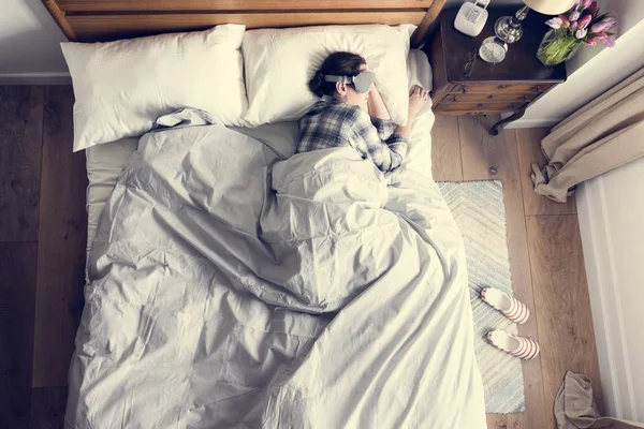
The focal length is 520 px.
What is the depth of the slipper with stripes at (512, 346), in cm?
201.8
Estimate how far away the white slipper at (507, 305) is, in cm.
204.3
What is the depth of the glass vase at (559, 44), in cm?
173.2
